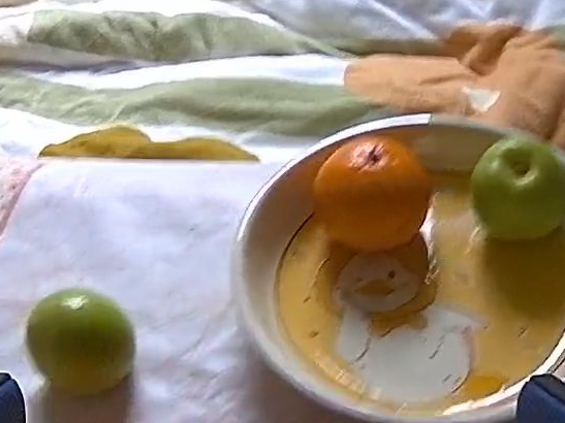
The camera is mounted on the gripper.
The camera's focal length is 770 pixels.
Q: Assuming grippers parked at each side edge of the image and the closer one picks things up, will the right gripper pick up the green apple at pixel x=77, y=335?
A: no
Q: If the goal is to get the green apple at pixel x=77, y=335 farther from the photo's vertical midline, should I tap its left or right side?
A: right
